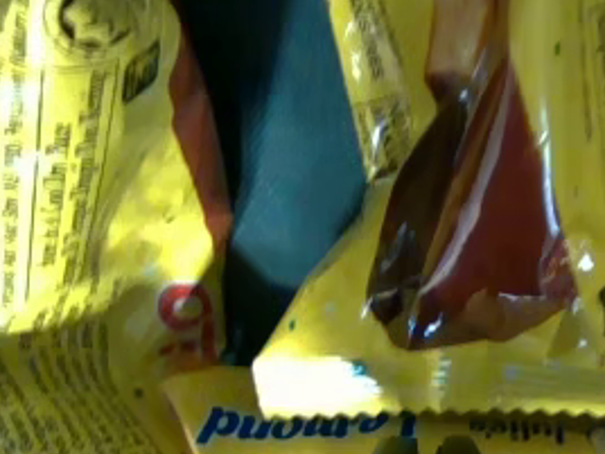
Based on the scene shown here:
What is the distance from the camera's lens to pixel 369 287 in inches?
3.36

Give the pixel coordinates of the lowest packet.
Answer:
[303, 428]

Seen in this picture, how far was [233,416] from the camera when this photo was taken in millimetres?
101

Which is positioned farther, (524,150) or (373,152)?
(373,152)

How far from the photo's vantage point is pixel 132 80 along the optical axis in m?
0.08

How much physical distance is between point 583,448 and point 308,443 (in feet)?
0.12

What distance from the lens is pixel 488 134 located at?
2.81 inches

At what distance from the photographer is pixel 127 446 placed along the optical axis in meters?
0.10

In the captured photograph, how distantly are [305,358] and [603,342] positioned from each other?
1.40 inches

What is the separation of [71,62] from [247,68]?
0.03 metres

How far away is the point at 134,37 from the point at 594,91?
0.05 metres

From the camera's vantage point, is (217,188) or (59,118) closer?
(59,118)

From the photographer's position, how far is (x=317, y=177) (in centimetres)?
10.6

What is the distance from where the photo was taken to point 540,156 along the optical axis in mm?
68

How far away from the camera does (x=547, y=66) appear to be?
6.5 centimetres

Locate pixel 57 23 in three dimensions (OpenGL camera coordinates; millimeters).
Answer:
(-23, 19, -74)

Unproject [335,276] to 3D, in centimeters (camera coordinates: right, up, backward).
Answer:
(0.4, -0.6, -8.9)
